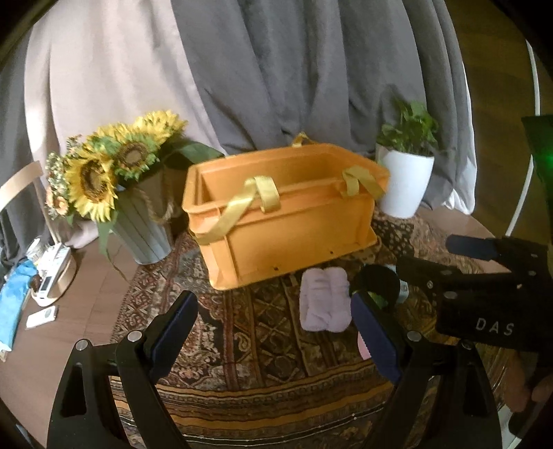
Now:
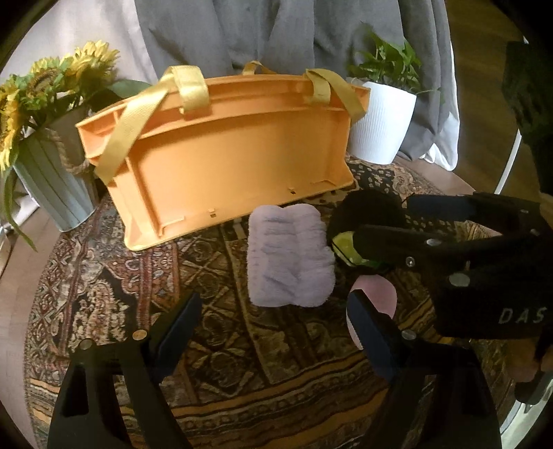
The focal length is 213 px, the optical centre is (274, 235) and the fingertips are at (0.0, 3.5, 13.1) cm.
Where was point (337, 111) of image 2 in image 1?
[364, 195]
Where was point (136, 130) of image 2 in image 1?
[232, 221]
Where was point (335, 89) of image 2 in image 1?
[362, 183]
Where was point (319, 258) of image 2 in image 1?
[344, 304]
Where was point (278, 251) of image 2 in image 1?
[319, 299]
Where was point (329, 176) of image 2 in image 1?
[358, 239]
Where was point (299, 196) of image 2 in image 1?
[335, 255]
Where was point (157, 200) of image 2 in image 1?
[238, 258]
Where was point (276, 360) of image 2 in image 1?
[313, 362]
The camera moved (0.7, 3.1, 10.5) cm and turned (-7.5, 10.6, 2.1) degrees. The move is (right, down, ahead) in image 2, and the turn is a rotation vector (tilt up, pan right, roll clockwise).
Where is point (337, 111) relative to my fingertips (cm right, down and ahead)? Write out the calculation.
Same point in image 1: (364, 195)
Lens distortion: too large to triangulate
Estimated depth ~ 18.8 cm
Right of the camera ~ 6.6 cm
Down from the camera ~ -13.0 cm
From the fingertips = (right, down, depth) - fingertips = (6.6, -13.0, 18.8) - (0.0, 3.5, 13.1) = (6.6, -16.5, 5.7) cm
Between the fingers? no
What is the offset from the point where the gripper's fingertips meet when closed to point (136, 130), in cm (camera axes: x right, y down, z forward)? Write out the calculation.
Same point in image 1: (232, 221)
Lens distortion: too large to triangulate
Estimated depth ~ 11.1 cm
Right of the camera ~ -9.6 cm
Down from the camera ~ -7.2 cm
From the fingertips = (right, down, depth) - fingertips = (-9.6, -7.2, 11.1) - (0.0, 3.5, 13.1) = (-9.6, -10.7, -2.0) cm
Between the fingers? no
